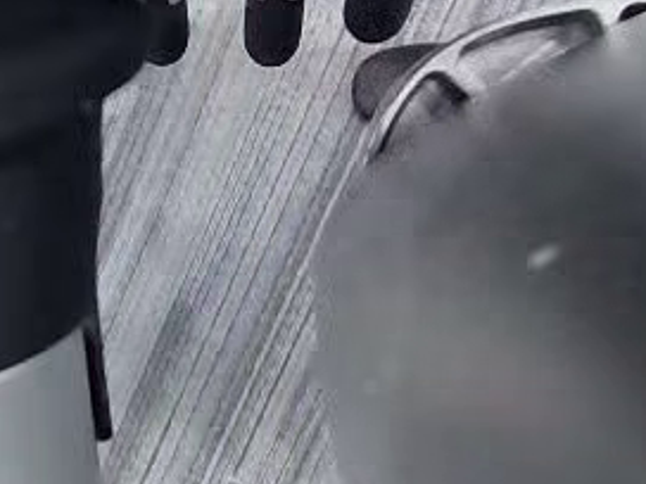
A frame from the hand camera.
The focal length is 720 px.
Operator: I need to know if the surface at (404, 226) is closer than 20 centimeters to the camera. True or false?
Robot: true
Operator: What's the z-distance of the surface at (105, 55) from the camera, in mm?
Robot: ~58 millimeters
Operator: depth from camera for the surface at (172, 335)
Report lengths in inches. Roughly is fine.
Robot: ~24 inches
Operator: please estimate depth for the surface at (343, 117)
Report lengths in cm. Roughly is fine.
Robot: ~60 centimeters
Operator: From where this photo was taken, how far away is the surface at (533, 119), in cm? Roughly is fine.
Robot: ~12 centimeters
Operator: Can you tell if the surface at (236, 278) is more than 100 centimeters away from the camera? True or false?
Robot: false
